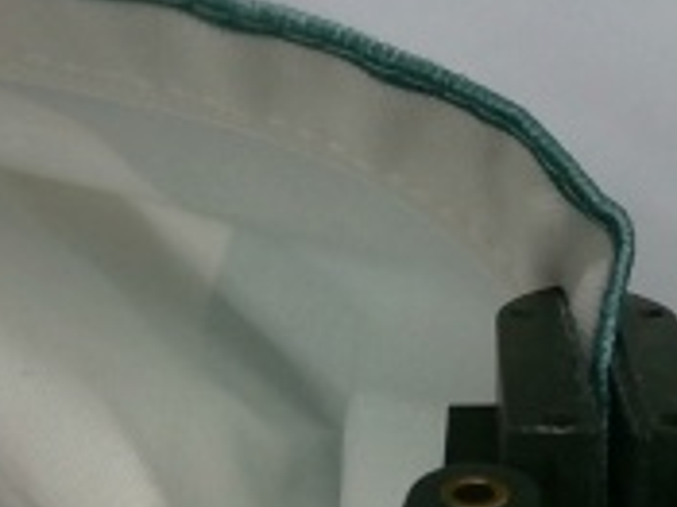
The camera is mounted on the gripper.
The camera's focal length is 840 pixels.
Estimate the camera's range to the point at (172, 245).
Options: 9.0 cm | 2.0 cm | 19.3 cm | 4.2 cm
19.3 cm
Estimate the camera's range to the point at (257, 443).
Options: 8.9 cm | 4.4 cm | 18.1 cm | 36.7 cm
18.1 cm
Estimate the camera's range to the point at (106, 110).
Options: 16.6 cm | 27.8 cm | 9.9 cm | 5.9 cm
16.6 cm
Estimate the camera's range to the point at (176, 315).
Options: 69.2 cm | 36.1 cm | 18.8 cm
18.8 cm
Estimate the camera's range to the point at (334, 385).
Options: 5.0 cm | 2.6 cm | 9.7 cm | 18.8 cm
18.8 cm
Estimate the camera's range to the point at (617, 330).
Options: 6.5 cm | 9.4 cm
9.4 cm
